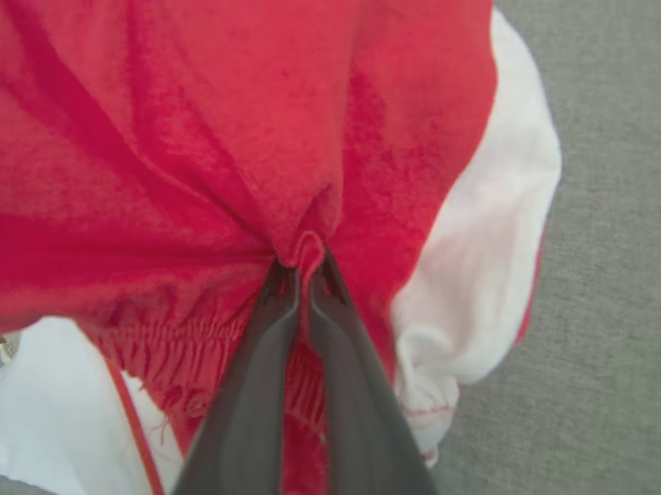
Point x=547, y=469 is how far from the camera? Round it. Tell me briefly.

The camera depth at point x=547, y=469 is 4 in.

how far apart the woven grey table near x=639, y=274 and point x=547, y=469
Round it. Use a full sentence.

A string stretched from the woven grey table near x=639, y=274 to point x=547, y=469 would measure 3 in.

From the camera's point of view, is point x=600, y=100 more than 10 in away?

Nope.

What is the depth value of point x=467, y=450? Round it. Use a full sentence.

Relative to the camera, point x=467, y=450 sits at a depth of 4 in.

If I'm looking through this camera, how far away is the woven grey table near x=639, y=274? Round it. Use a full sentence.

Seen from the camera, the woven grey table near x=639, y=274 lies at a depth of 5 in.

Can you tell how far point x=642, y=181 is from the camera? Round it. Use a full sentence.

Seen from the camera, point x=642, y=181 lies at a depth of 5 in.

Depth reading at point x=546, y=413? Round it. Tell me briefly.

The camera sees point x=546, y=413 at a depth of 4 in.

